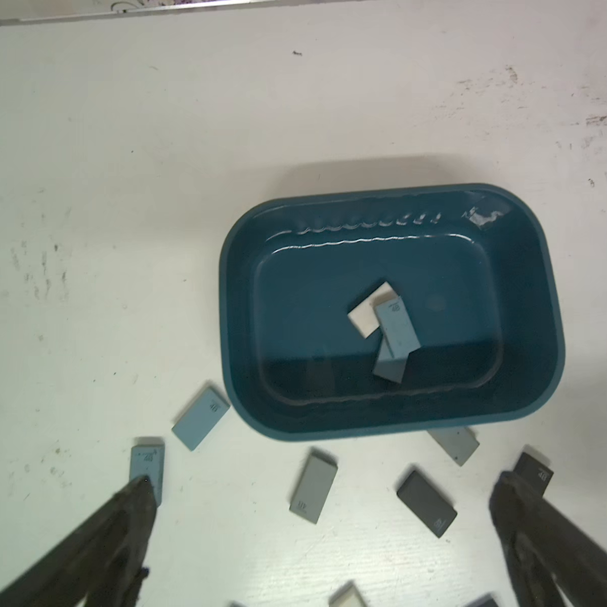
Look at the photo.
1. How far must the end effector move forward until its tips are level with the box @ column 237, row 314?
16.5 cm
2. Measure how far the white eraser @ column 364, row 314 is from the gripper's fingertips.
20.7 cm
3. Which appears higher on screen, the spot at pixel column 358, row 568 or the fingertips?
the fingertips
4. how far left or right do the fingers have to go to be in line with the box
left: 6.8 cm
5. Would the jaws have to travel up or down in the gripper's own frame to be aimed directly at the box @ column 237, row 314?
down
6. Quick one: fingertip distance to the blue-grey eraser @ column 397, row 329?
20.0 cm
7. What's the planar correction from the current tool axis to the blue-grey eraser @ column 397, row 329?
right: 6.0 cm, down: 6.2 cm
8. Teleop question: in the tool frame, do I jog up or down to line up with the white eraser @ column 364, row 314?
down
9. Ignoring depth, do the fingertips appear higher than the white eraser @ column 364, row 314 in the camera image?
no
